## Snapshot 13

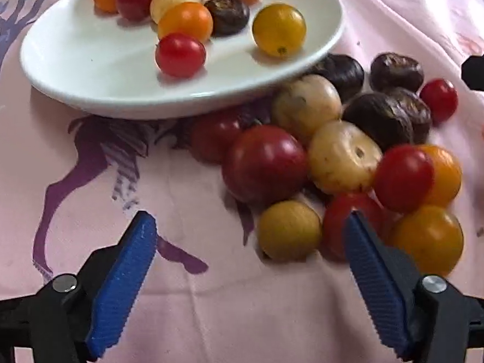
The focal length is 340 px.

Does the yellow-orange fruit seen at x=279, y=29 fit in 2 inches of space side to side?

Yep.

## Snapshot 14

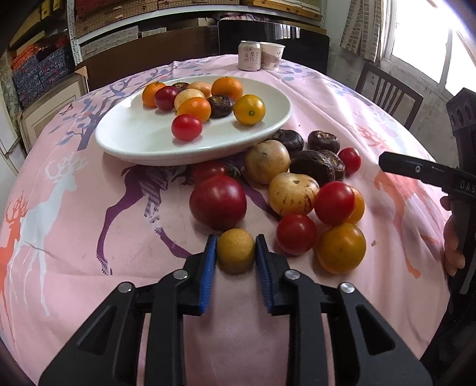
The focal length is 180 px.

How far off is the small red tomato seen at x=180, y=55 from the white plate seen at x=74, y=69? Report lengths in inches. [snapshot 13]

approx 3.6 inches

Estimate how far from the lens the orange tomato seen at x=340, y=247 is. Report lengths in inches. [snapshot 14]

It's about 3.9 inches away.

